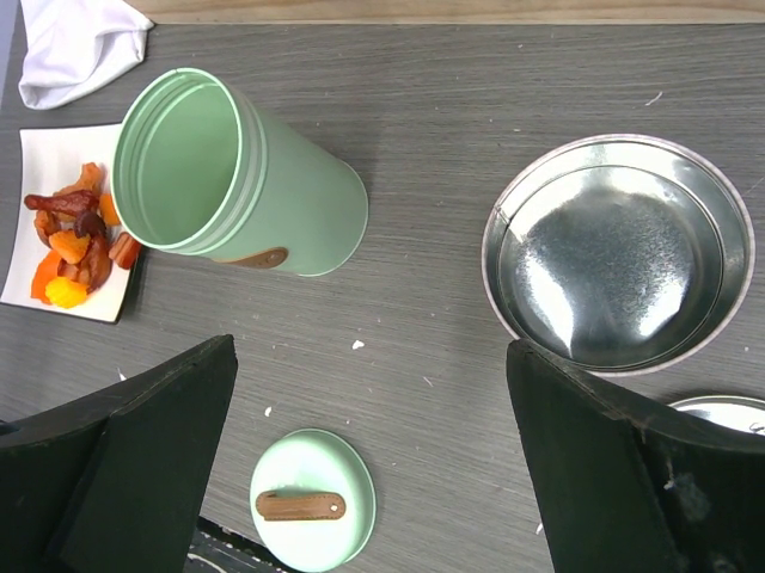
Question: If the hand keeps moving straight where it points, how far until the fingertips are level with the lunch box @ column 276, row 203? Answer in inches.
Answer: 5.5 in forward.

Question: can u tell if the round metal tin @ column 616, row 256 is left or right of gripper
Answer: Going by the photo, right.

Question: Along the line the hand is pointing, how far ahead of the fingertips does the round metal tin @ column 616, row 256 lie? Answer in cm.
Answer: 13.1 cm more.

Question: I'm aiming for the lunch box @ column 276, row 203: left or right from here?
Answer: For the lunch box @ column 276, row 203, it's left.

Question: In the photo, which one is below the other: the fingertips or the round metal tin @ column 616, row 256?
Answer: The fingertips appear below the round metal tin @ column 616, row 256 in the photo.

